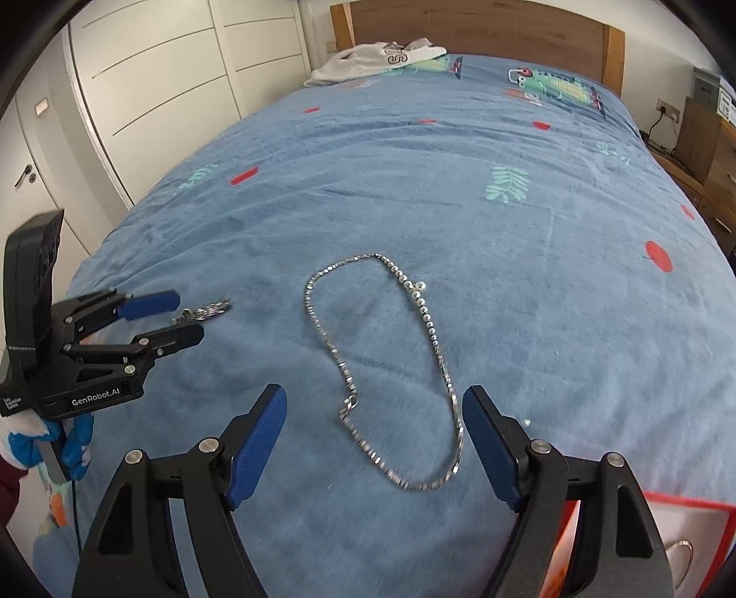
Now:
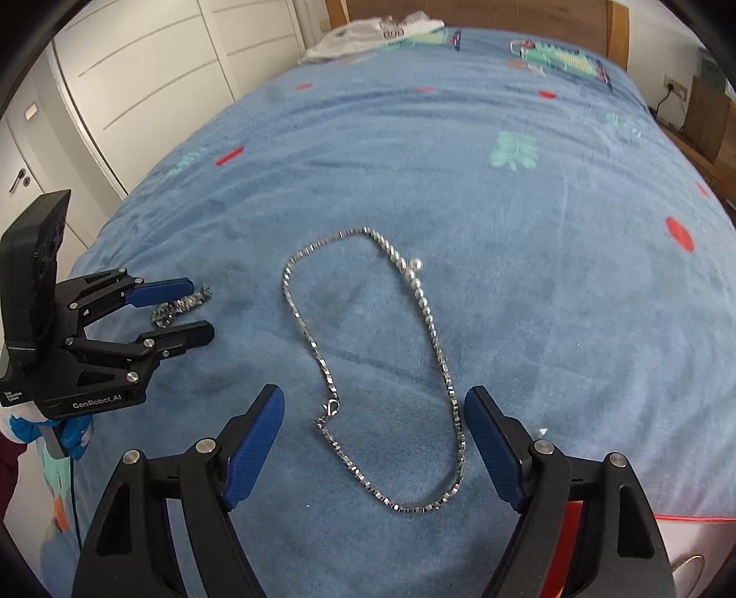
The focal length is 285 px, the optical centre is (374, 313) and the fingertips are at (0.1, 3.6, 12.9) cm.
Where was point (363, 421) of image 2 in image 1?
[378, 413]
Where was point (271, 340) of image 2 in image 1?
[294, 347]
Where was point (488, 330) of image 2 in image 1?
[480, 340]
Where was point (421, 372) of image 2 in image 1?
[425, 373]
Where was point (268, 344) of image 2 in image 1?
[291, 350]
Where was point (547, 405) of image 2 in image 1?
[530, 401]
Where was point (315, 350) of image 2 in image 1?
[336, 355]
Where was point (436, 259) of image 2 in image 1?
[438, 281]
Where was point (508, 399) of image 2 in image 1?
[498, 396]
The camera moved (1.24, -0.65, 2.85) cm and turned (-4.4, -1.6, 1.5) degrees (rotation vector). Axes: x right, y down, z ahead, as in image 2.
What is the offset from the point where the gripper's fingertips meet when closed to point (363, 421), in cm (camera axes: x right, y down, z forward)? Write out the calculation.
Match in image 1: (378, 413)
Lens distortion: small
Corrected for the turn = (378, 413) rotated by (4.4, 1.6, -1.5) degrees = (388, 389)
Disparity in y = 389 − 421 = -32 px
Pixels from centre = 389 − 313 = 76 px
Depth = (focal length × move down − pixels from centre × move ahead) ÷ disparity = (285 × (-0.65) − 76 × 2.85) ÷ (-32) = (-185.25 − 216.6) ÷ (-32) = -401.85 ÷ (-32) = 12.6 cm
Right of the camera ≈ -0.5 cm
Down from the camera ≈ 5.0 cm
Offset = (right, down, depth) − fingertips = (-0.5, 5.0, 12.6) − (0.1, 3.6, 12.9) = (-0.6, 1.4, -0.3) cm
Between the fingers? maybe
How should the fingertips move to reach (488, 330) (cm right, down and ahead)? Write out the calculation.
Match in image 1: (480, 340)
Lens distortion: small
Corrected for the turn = (480, 340) rotated by (4.4, 1.6, -1.5) degrees = (489, 315)
Disparity in y = 315 − 330 = -15 px
Pixels from centre = 315 − 313 = 2 px
Depth = (focal length × move down − pixels from centre × move ahead) ÷ disparity = (285 × (-0.65) − 2 × 2.85) ÷ (-15) = (-185.25 − 5.7) ÷ (-15) = -190.95 ÷ (-15) = 12.7 cm
Right of the camera ≈ 5.4 cm
Down from the camera ≈ 0.8 cm
Offset = (right, down, depth) − fingertips = (5.4, 0.8, 12.7) − (0.1, 3.6, 12.9) = (5.3, -2.8, -0.2) cm
Between the fingers? no
